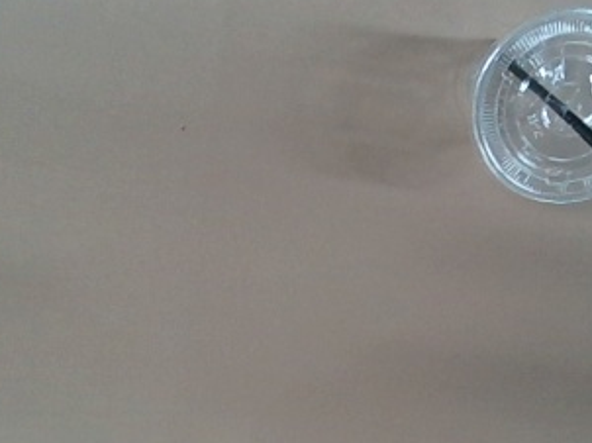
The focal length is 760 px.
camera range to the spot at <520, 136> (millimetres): 389
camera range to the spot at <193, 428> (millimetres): 598
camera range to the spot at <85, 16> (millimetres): 522
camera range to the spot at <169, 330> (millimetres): 577
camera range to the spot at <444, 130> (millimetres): 531
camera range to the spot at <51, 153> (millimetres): 546
